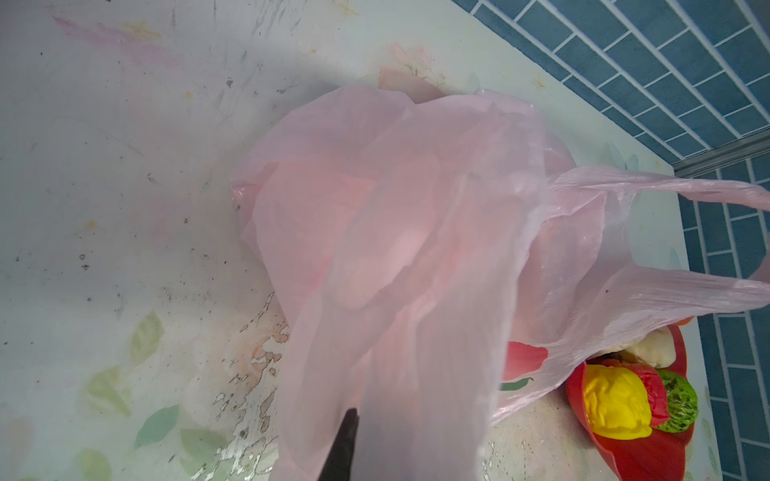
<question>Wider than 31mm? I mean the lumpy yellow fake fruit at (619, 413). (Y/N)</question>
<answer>Y</answer>
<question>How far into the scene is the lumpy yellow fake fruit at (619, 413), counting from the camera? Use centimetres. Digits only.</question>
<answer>26.9</answer>
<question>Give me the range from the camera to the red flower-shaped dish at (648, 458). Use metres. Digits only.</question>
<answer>0.310</answer>
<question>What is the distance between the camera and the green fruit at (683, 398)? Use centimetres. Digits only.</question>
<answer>30.9</answer>
